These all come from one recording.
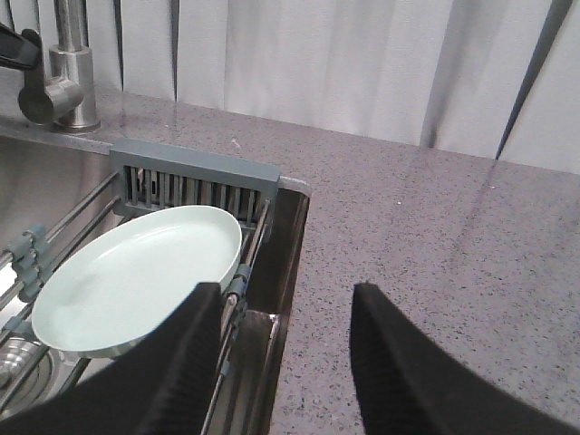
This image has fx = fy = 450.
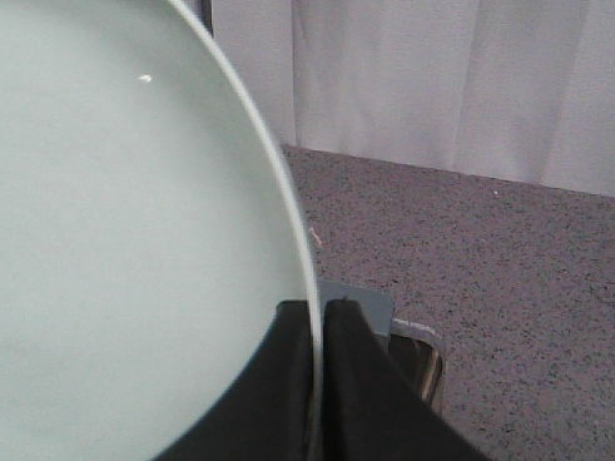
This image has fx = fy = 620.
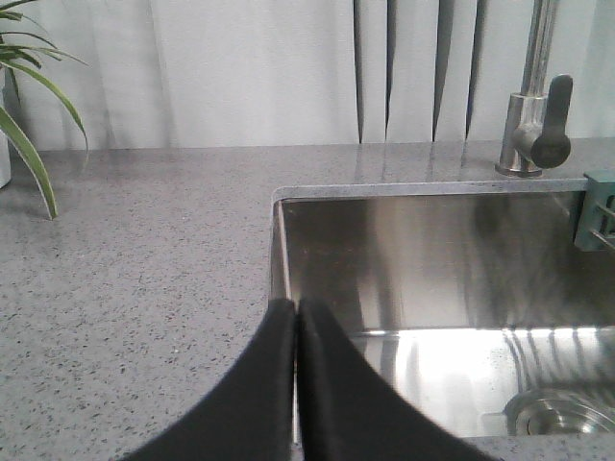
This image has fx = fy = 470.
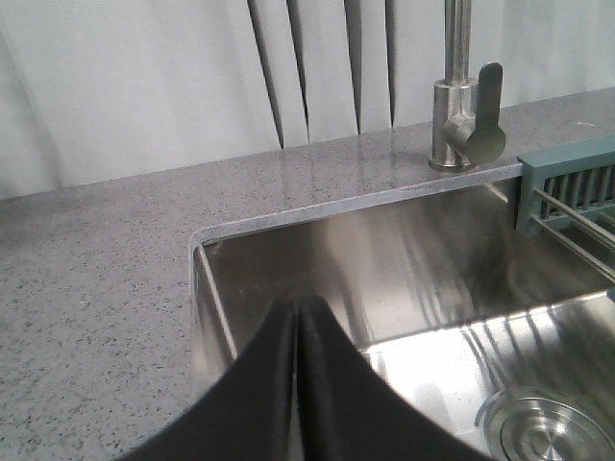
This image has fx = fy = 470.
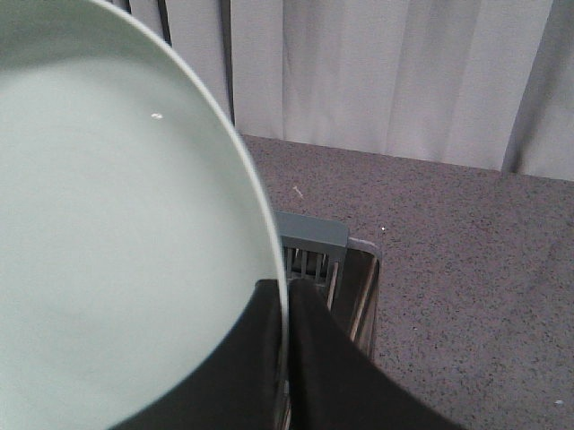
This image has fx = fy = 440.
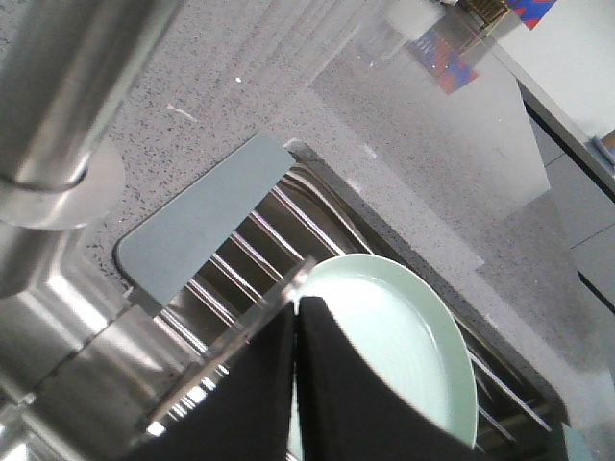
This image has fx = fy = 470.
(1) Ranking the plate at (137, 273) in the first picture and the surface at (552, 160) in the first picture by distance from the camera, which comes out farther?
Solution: The surface at (552, 160) in the first picture.
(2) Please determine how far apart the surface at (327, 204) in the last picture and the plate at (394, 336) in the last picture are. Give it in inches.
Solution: About 5.0 inches.
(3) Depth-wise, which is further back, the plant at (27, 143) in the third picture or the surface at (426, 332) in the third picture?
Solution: The surface at (426, 332) in the third picture.
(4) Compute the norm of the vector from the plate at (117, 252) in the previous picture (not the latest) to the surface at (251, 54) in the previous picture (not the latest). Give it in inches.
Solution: About 17.8 inches.
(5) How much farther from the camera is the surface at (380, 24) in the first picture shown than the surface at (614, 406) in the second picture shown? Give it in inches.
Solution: 8.4 inches.
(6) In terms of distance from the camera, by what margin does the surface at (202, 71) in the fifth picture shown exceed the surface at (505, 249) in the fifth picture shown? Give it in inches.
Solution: About 4.6 inches.
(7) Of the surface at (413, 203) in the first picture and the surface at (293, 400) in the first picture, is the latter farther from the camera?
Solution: No.
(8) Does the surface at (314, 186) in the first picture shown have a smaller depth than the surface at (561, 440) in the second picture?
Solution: No.
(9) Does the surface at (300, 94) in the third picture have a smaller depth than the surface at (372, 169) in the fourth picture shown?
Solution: No.
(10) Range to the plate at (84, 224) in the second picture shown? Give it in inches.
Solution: About 5.9 inches.
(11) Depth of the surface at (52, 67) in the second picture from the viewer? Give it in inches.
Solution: About 5.7 inches.
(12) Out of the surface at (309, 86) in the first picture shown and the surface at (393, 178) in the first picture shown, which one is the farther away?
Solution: The surface at (309, 86) in the first picture shown.
